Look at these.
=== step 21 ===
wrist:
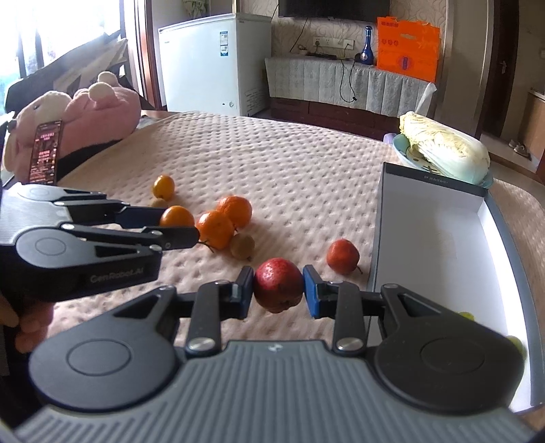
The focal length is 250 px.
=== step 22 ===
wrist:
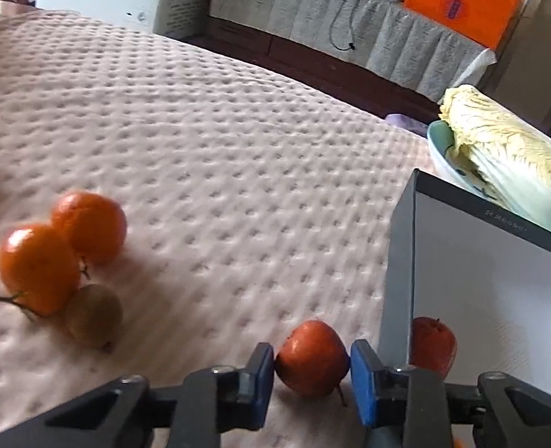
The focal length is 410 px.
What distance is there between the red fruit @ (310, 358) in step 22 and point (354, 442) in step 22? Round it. 0.06 m.
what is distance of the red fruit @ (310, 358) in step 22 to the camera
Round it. 0.13 m.
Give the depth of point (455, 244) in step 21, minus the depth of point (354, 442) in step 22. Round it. 0.09 m.
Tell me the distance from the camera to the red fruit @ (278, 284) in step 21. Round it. 0.13 m.
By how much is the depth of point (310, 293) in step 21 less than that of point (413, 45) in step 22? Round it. 1.34 m.
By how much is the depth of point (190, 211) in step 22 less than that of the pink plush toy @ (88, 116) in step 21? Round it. 0.17 m.
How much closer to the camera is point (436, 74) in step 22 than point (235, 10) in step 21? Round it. 0.33 m.
